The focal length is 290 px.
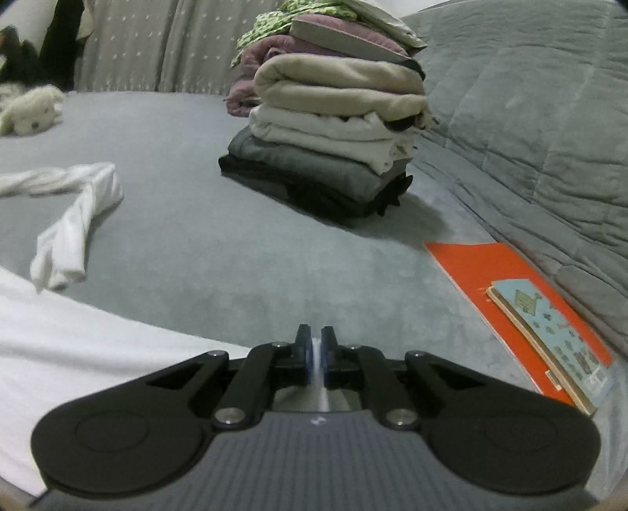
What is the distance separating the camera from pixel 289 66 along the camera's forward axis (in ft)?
0.86

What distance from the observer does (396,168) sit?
0.31m

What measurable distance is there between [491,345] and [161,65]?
8.807ft

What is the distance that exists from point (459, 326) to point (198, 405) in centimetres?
20.3

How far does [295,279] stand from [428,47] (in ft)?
3.32

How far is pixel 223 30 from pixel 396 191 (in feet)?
7.90

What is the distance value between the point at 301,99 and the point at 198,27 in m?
2.36

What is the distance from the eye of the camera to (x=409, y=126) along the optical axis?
0.860ft

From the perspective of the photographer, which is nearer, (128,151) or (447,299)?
(447,299)

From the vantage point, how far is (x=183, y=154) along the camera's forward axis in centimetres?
40.0

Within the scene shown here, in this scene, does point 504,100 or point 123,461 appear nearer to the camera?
point 123,461

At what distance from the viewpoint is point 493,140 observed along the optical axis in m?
0.46

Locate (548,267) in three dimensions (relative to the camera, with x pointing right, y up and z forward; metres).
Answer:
(0.307, -0.008, 0.296)

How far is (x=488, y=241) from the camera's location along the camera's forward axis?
370mm

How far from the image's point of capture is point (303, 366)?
91mm

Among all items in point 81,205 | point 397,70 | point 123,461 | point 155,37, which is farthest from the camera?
point 155,37

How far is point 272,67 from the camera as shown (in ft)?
0.88

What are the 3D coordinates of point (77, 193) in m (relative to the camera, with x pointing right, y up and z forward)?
(-0.260, 0.074, 0.234)

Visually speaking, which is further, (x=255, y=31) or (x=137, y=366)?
(x=255, y=31)

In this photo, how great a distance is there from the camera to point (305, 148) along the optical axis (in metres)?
0.31

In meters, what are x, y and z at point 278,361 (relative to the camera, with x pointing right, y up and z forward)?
(-0.012, -0.033, 0.093)

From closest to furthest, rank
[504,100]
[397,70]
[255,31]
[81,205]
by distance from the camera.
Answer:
[81,205] < [397,70] < [504,100] < [255,31]

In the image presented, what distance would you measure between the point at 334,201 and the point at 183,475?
0.920 feet
